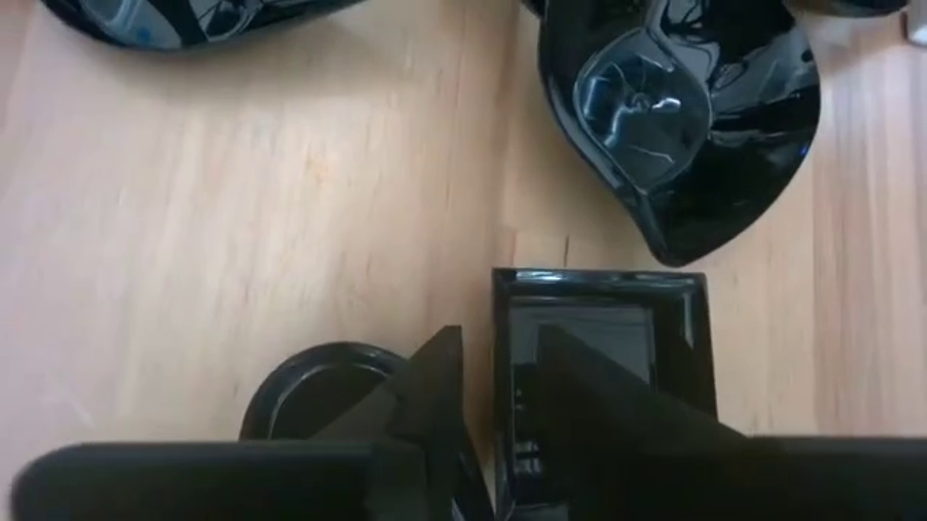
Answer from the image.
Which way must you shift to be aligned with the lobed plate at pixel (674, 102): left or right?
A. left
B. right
B
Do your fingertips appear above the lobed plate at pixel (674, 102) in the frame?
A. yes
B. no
B
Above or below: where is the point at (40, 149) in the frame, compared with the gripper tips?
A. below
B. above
B
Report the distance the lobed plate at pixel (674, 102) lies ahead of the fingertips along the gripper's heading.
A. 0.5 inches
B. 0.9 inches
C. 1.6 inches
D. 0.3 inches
C
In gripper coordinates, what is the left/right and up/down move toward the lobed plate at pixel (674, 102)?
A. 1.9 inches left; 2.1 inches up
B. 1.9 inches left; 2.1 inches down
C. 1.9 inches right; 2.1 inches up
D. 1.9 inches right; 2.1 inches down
C
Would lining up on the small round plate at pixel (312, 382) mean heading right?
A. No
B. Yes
A
